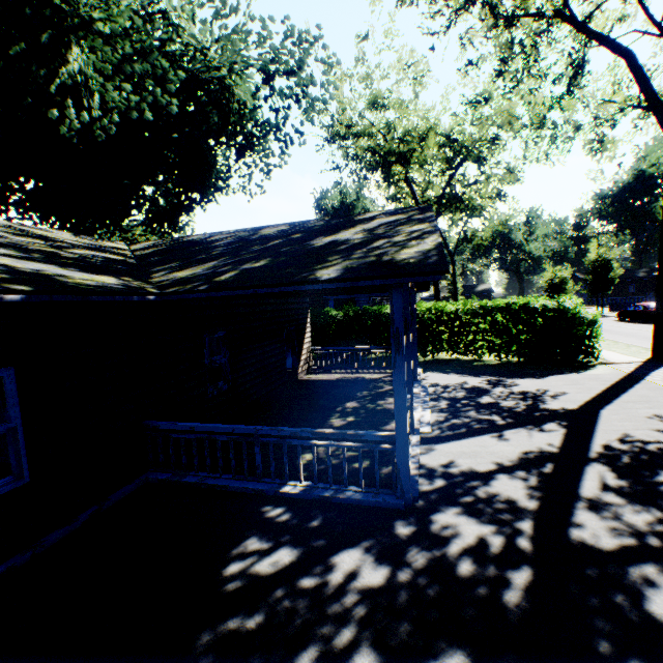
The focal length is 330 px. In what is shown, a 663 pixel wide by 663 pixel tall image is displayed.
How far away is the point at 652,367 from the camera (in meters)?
12.9

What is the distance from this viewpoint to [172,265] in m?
7.08

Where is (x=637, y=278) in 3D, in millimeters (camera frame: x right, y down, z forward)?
(60889, -10612, 65938)

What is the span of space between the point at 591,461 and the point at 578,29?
750 inches

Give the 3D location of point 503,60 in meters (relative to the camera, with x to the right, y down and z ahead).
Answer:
(9.24, -14.52, 17.77)

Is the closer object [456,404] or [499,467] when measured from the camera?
[499,467]

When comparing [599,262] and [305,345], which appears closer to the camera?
[305,345]

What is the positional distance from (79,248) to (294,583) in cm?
815

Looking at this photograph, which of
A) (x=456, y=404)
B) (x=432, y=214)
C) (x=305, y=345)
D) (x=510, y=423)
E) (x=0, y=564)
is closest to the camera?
(x=0, y=564)

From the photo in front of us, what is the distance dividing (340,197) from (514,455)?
76.6 m

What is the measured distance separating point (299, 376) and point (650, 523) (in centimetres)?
1151

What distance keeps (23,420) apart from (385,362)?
14866 millimetres

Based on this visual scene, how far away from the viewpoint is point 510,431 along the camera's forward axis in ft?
25.8

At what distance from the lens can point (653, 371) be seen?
12375 mm

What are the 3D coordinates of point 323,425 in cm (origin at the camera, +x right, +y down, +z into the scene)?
(-20, 245, 866)

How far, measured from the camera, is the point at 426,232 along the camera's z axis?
6164mm

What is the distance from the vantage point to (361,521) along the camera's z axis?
4945 millimetres

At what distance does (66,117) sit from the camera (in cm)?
1620

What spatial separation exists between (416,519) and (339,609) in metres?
1.82

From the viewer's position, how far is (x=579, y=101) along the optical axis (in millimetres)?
14391

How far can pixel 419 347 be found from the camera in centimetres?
1733

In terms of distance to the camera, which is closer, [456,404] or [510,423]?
[510,423]

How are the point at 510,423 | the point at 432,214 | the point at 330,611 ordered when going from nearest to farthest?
the point at 330,611, the point at 432,214, the point at 510,423
